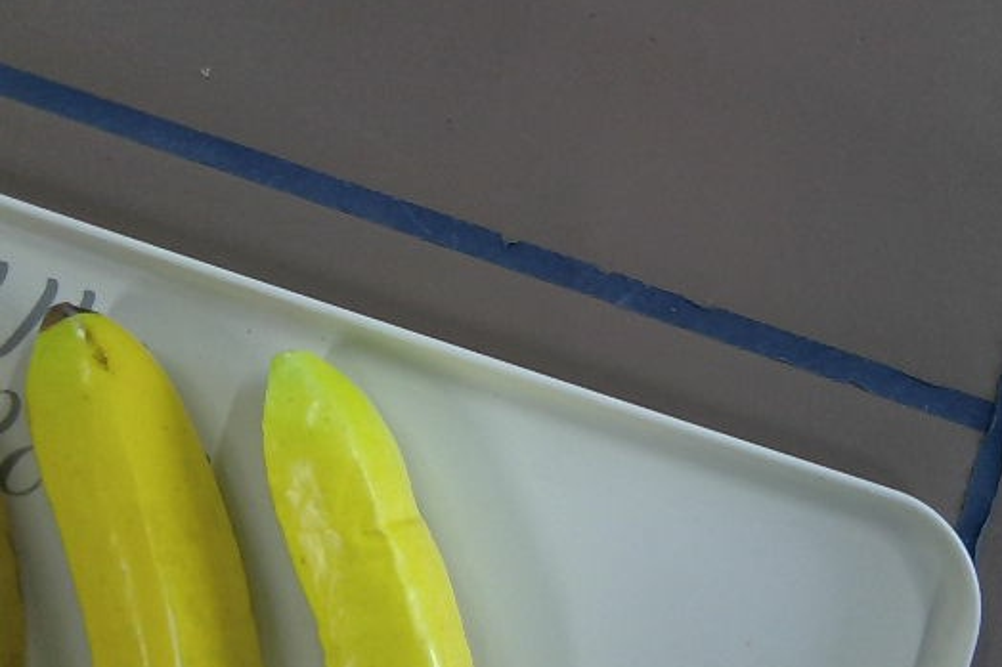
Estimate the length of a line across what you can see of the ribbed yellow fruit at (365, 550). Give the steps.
Actual span ≈ 3.7 cm
Endpoints: (296, 571), (429, 532)
Apparent span = √((429 − 296)² + (571 − 532)²) = 139 px
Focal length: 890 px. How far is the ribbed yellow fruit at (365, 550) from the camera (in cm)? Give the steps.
Distance from the camera = focal length × actual span ÷ apparent span = 890 × 3.7 ÷ 139 = 23.7 cm
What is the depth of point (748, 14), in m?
0.290
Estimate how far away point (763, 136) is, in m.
0.287
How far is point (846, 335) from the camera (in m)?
0.281
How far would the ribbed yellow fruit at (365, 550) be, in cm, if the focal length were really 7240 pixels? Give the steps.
Distance from the camera = focal length × actual span ÷ apparent span = 7240 × 3.7 ÷ 139 = 192.7 cm
